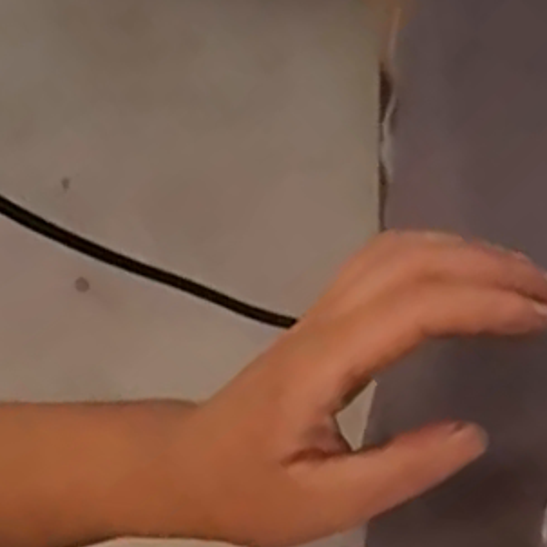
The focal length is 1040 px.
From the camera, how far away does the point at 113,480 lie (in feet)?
1.099

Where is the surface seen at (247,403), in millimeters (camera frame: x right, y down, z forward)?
(-8, 39, 319)

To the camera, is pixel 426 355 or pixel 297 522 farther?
pixel 426 355

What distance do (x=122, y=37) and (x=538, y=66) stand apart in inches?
41.47

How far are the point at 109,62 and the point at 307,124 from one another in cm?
30.6

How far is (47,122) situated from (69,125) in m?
0.031

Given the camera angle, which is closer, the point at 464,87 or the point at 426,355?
the point at 426,355

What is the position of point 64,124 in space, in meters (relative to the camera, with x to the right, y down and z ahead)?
(-0.309, -0.223, 1.553)

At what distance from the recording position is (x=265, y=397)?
0.314 metres

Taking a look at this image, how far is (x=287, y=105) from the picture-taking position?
156.6cm

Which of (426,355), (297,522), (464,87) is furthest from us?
(464,87)

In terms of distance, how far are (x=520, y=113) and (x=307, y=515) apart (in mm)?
308

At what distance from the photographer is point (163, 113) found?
1564 millimetres

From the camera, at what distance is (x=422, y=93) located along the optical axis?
2.045 ft

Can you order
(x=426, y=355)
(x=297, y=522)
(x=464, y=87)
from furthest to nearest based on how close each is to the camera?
(x=464, y=87)
(x=426, y=355)
(x=297, y=522)

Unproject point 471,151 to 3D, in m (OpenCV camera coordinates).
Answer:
(0.107, -0.066, 0.550)

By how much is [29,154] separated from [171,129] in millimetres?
210

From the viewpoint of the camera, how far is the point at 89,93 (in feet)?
5.070

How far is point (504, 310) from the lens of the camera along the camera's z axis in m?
0.294

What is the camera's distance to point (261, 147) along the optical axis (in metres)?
1.584

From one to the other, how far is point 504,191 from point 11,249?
0.926 meters

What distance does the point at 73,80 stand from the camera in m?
1.541
